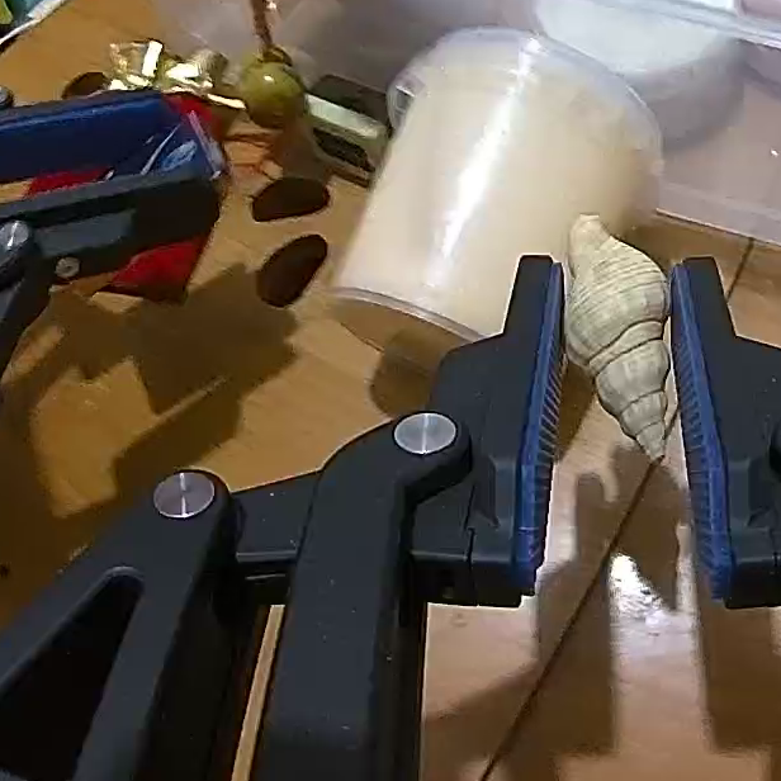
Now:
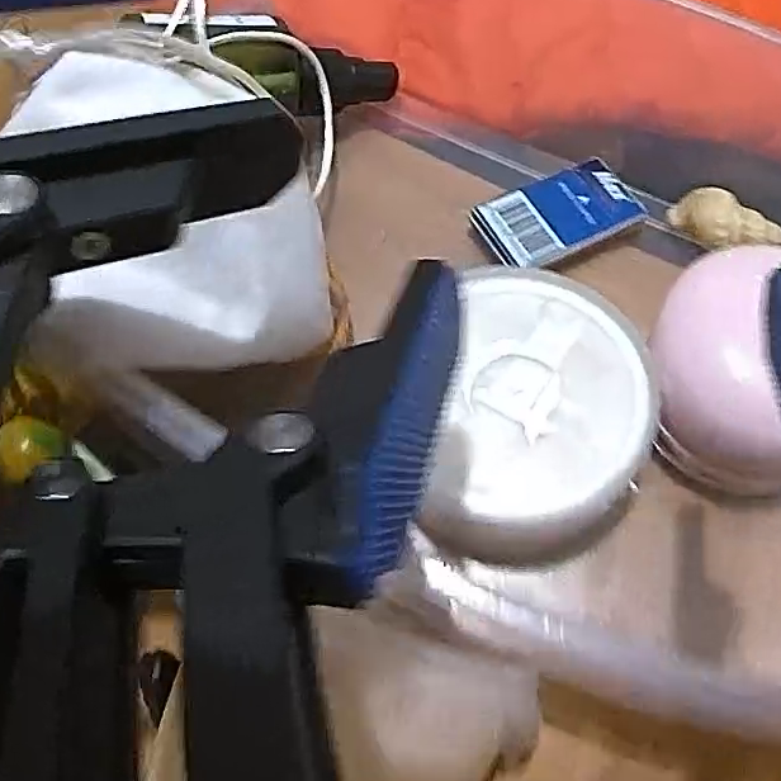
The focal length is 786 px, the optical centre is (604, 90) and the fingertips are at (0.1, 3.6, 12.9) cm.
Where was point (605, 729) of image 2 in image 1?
[734, 266]
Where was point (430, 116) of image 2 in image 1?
out of view
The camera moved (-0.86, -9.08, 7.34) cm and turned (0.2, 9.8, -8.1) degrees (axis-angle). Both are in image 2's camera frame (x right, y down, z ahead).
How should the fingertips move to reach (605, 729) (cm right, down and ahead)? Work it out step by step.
Match in image 1: (734, 266)
Lens distortion: too large to triangulate
Depth ≈ 13.0 cm
Right of the camera ≈ 0.0 cm
Down from the camera ≈ 14.1 cm
From the fingertips = (right, down, depth) - fingertips = (0.0, 14.1, 13.0) - (0.1, 3.6, 12.9) = (-0.1, 10.5, 0.1) cm
Is that point where the fingertips would close? no
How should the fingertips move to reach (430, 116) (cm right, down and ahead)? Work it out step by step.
Match in image 1: out of view, so can't triangulate
Depth ≈ 25.5 cm
Right of the camera = (x - centre x) * depth / focal length = (430 - 604) * 25.5 / 786 = -5.6 cm
Down from the camera = (y - centre y) * depth / focal length = (116 - 90) * 25.5 / 786 = 0.8 cm
From the fingertips = (right, down, depth) - fingertips = (-5.6, 0.8, 25.5) - (0.1, 3.6, 12.9) = (-5.7, -2.8, 12.6) cm
Is that point where the fingertips would close? no
